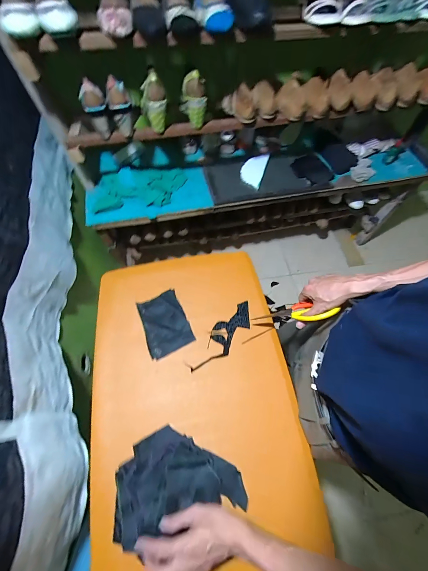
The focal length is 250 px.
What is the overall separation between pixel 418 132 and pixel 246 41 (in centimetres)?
106.1

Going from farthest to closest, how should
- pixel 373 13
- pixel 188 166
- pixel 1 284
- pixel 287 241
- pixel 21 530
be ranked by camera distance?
pixel 287 241 → pixel 188 166 → pixel 373 13 → pixel 1 284 → pixel 21 530

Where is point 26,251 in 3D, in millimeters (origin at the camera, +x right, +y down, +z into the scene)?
(-477, -85, 635)

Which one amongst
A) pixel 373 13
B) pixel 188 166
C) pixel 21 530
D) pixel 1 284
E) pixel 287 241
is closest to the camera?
pixel 21 530

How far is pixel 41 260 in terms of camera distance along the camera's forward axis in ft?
2.238

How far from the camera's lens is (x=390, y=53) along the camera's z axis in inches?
38.03

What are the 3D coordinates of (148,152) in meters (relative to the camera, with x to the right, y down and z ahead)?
(-0.295, -0.602, 1.133)

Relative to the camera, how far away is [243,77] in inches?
32.67

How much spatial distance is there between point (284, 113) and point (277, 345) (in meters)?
0.867

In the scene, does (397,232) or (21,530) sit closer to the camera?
(21,530)

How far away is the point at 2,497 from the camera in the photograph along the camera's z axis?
14.91 inches

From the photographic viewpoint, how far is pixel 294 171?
3.693ft

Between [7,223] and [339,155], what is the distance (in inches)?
53.66

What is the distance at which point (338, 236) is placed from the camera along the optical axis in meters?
1.830

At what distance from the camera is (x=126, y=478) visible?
0.533 metres

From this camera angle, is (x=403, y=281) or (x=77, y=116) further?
(x=77, y=116)

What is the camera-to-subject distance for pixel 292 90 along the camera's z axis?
2.993 feet

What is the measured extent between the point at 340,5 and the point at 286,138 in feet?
1.678

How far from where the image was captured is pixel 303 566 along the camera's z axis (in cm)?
33.9

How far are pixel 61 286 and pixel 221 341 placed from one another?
54.5 cm

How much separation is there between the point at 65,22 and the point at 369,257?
193.9 cm

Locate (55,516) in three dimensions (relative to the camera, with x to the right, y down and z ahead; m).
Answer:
(-0.307, 0.445, 0.483)

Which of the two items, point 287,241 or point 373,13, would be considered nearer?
point 373,13
